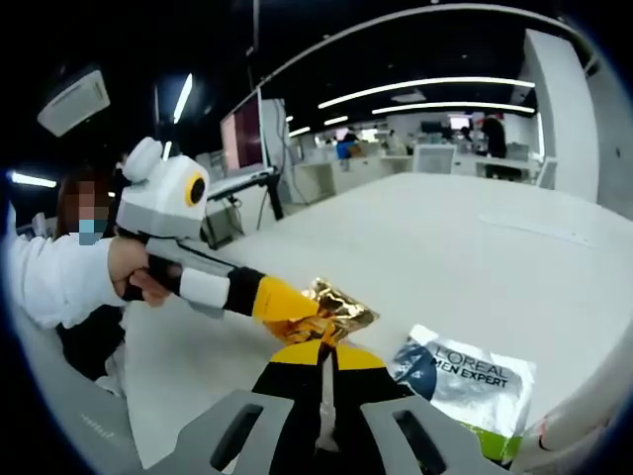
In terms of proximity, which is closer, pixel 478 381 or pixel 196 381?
pixel 478 381

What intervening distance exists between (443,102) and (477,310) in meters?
4.775

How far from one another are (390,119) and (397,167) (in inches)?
95.45

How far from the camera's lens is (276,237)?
1.372ft

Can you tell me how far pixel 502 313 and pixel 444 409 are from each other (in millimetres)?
117

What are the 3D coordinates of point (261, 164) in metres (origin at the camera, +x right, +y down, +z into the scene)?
(-0.186, -0.225, 0.522)

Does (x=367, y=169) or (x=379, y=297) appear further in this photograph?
(x=367, y=169)

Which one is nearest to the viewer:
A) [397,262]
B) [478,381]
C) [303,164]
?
[478,381]

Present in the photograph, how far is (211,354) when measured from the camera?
0.163 meters

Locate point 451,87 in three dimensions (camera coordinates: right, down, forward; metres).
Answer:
(2.501, -3.263, 2.794)

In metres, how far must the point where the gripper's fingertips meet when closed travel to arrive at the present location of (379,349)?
0.046

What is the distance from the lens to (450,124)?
10.615 ft

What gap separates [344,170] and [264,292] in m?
2.767

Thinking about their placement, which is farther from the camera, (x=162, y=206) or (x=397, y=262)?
(x=397, y=262)

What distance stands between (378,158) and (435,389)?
2.543 m

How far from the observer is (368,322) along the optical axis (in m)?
0.149

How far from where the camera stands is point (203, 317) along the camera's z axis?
0.218 m

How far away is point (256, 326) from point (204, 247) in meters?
0.095

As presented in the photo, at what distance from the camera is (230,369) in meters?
0.147

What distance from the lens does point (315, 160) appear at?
3.207 metres

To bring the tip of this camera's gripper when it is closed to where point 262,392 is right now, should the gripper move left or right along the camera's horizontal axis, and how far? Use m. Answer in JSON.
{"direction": "left", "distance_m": 0.035}

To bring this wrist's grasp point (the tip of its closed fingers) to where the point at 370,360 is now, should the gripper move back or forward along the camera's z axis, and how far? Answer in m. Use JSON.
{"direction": "back", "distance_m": 0.044}

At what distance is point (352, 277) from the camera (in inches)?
9.86

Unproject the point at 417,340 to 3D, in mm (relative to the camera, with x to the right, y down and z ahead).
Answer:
(70, 74, 143)

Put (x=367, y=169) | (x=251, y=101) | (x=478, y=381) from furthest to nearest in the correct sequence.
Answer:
(x=367, y=169) → (x=251, y=101) → (x=478, y=381)

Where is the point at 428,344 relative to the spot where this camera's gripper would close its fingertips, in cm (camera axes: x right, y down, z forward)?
(6.6, 2.1, 0.9)

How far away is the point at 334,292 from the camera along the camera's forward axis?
0.525ft
